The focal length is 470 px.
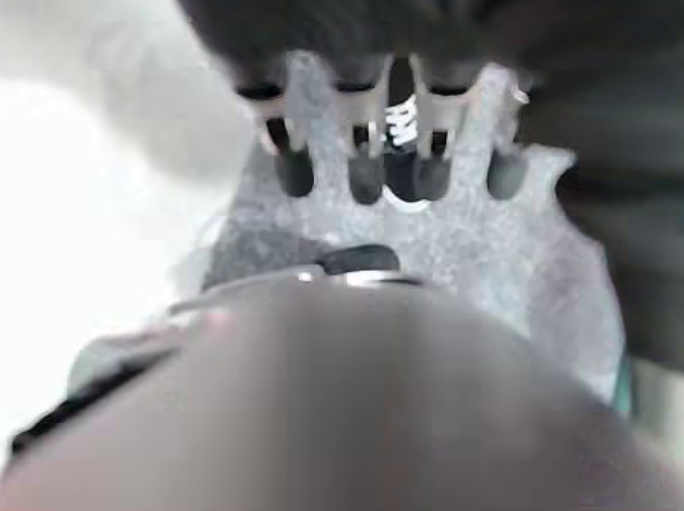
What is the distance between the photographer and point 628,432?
11.0 centimetres

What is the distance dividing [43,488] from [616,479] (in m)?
0.125

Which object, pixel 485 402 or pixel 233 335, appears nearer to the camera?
pixel 485 402

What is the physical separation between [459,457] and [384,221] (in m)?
0.482

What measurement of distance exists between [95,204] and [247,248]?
0.651ft

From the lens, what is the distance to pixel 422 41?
103 millimetres

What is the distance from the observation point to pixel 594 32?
0.074m

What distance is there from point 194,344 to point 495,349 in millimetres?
108

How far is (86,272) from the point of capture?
65.5cm

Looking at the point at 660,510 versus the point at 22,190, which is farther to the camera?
the point at 22,190

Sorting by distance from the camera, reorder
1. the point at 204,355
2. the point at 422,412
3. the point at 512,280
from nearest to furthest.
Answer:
1. the point at 422,412
2. the point at 204,355
3. the point at 512,280

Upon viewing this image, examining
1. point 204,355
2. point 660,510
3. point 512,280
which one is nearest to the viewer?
point 660,510

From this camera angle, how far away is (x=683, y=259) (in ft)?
0.274

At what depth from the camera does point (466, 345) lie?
15.4 cm

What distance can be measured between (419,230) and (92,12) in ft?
1.577

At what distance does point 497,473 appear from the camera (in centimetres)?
9.6

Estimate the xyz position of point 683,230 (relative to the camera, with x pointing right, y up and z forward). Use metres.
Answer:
(0.062, 0.005, 0.082)

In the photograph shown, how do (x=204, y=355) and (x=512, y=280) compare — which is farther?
(x=512, y=280)

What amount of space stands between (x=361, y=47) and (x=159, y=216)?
24.00 inches

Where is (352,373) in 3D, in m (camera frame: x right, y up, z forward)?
(0.003, -0.036, 0.140)

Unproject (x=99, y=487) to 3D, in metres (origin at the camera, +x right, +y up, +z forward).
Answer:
(-0.053, -0.051, 0.104)

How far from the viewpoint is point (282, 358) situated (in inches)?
5.98

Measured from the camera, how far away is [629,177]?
8.6 cm
